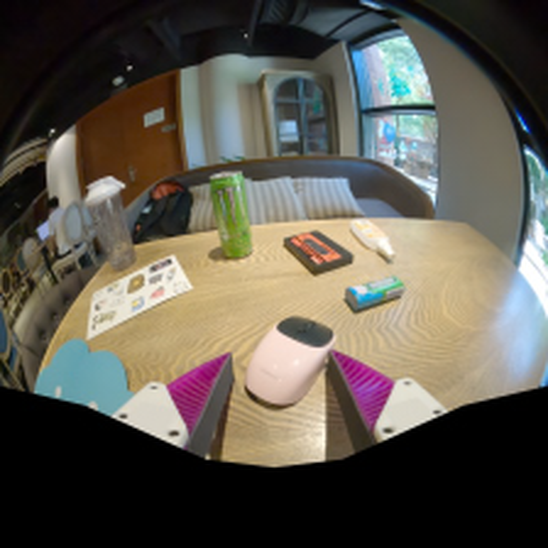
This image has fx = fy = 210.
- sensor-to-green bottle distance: 329 mm
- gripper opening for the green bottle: 51 mm
